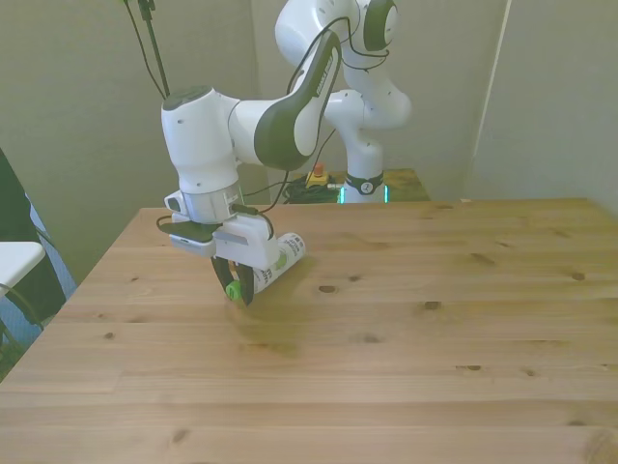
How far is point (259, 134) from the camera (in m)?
0.52
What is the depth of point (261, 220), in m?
0.53
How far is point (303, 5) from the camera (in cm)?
62.2
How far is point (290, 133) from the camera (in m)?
0.50
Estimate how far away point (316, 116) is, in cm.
54.8
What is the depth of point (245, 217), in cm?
54.6
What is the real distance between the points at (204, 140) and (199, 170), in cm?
4.2
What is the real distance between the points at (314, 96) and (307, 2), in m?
0.20
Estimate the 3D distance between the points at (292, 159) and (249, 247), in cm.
14.3
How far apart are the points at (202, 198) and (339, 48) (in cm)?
33.2
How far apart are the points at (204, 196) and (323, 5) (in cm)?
38.7
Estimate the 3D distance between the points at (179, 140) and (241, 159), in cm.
10.7
